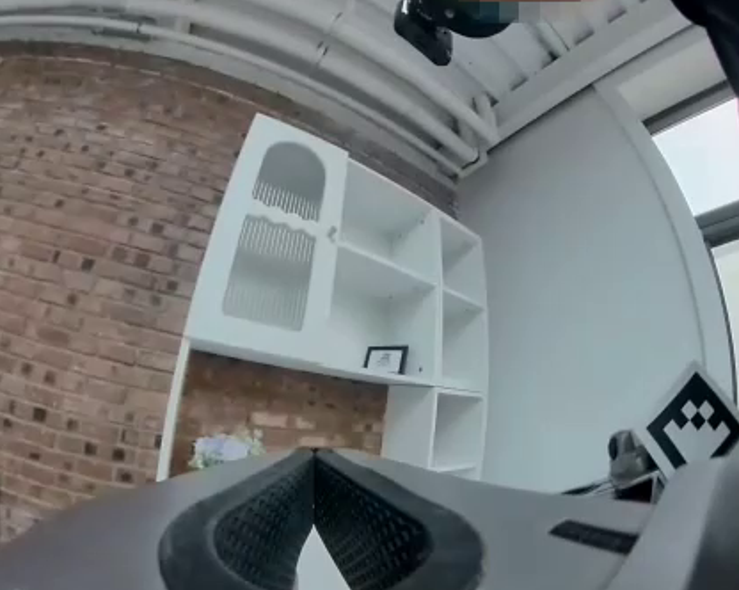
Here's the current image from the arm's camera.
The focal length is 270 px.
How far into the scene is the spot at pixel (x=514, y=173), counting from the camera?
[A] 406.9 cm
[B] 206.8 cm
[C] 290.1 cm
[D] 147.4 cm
D
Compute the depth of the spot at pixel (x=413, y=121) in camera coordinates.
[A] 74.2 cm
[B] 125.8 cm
B
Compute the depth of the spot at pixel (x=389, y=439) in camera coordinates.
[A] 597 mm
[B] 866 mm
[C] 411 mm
B
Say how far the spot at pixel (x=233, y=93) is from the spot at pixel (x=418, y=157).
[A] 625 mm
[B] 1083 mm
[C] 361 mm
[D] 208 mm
B
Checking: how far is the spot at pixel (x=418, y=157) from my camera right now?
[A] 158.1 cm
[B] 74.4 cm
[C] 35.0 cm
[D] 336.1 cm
A
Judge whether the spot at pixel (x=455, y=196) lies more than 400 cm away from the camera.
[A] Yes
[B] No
B
